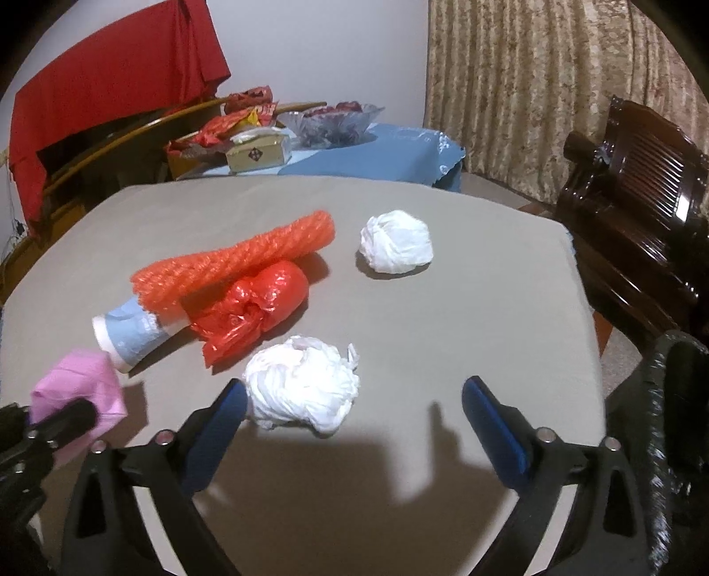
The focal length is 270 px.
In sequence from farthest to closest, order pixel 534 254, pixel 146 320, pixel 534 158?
pixel 534 158 > pixel 534 254 > pixel 146 320

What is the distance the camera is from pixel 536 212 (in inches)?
56.18

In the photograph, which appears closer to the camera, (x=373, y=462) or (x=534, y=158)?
(x=373, y=462)

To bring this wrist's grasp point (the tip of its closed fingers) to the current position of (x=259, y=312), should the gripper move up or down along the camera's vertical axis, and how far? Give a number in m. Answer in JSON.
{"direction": "up", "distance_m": 0.030}

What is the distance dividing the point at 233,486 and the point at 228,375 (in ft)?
0.24

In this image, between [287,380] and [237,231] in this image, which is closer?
[287,380]

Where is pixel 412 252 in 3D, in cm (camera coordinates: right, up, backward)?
(4.4, 3.8, -20.5)

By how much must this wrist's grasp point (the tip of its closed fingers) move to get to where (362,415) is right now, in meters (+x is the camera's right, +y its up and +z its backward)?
(0.003, -0.026, -0.012)

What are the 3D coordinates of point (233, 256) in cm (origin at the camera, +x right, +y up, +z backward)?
(-7.7, 2.9, -15.9)

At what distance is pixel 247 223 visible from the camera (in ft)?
1.00

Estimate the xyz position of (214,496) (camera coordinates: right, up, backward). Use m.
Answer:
(-0.076, -0.105, -0.104)

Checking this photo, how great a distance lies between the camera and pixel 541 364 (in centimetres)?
15.3

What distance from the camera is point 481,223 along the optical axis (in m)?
0.28

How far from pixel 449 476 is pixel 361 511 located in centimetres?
4.7

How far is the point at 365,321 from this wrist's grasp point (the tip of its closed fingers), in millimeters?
64

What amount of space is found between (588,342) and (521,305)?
2.80 inches

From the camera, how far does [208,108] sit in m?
1.02

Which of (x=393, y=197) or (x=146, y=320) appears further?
(x=393, y=197)

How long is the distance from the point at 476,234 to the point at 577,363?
0.559 feet

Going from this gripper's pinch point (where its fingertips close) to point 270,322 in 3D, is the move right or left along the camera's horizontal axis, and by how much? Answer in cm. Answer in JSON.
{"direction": "left", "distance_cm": 5.4}

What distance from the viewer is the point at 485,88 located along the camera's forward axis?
1.38 m

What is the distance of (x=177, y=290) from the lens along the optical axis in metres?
0.14

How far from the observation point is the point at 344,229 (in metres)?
0.28

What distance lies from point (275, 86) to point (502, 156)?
65.63 inches

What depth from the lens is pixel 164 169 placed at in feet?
3.38

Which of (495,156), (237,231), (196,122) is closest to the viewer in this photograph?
(237,231)

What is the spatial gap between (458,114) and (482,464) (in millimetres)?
2399
